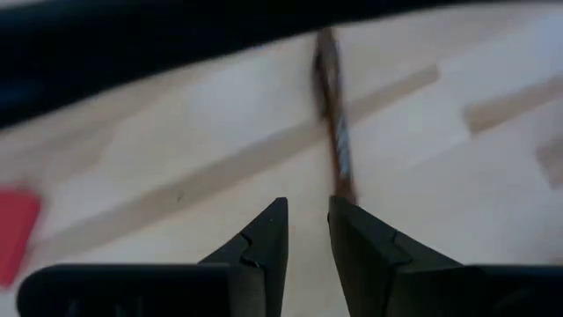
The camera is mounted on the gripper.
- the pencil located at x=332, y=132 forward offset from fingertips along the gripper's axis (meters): 0.05
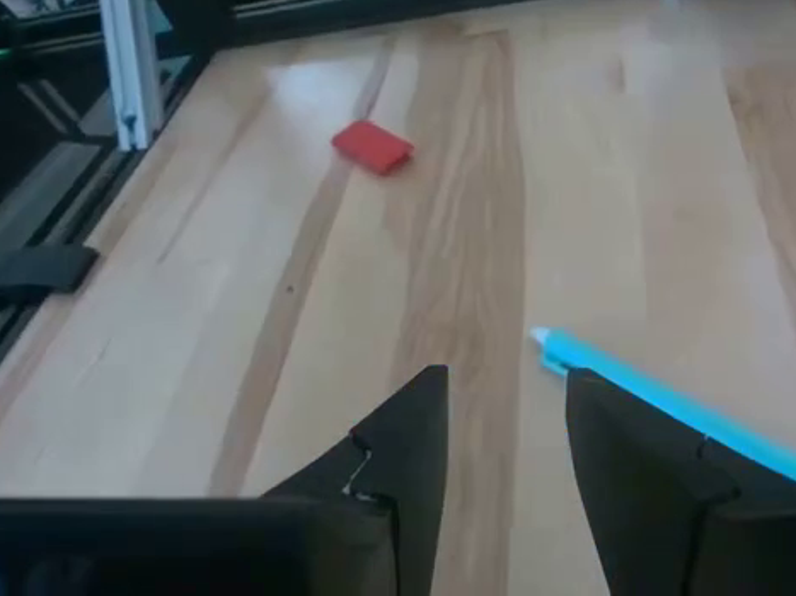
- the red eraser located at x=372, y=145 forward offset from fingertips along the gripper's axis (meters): 0.19
